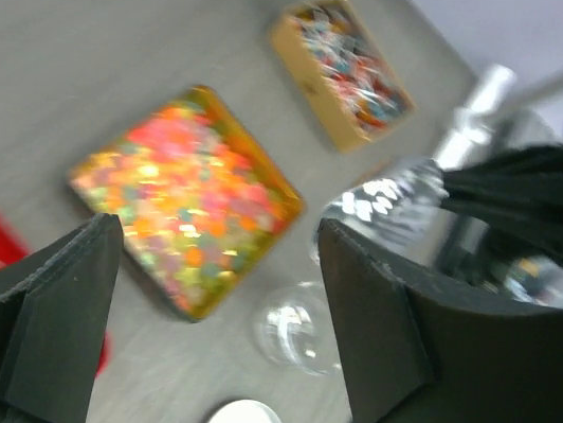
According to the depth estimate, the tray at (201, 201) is 43 cm from the camera.
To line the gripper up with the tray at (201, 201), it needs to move 2 cm to the left.
